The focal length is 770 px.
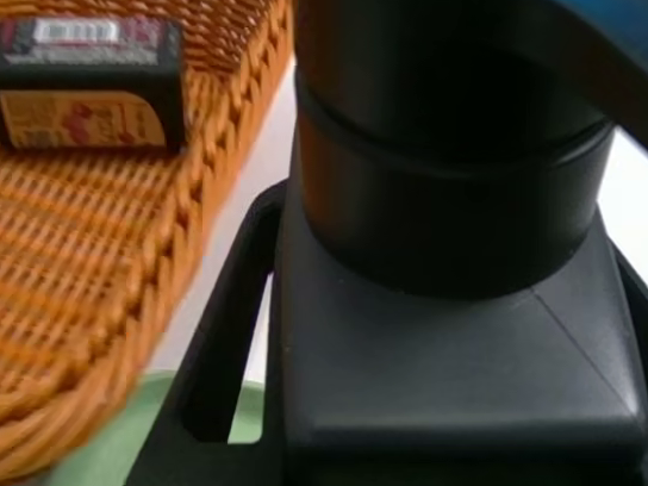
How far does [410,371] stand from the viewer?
0.08m

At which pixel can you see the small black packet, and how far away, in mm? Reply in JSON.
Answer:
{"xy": [81, 83], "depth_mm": 307}

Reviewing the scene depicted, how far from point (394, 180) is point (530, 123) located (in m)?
0.01

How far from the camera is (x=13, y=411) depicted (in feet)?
0.53

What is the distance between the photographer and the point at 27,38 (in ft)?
1.03

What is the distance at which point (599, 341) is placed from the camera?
0.257ft

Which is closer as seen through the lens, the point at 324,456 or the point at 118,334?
the point at 324,456

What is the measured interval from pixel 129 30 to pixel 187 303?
0.12 meters

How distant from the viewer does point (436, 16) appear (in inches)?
2.35

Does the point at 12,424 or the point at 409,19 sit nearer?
the point at 409,19

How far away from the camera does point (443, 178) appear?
70mm

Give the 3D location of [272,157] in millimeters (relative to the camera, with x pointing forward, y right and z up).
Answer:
(366, -24, 40)

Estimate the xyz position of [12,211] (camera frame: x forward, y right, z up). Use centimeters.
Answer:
(30.9, -12.3, 1.3)

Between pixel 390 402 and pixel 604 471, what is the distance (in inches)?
0.89

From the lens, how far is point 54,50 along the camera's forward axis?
12.18 inches

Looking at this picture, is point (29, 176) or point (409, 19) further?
point (29, 176)

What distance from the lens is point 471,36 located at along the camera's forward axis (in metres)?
0.06

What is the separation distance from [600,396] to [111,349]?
127 millimetres
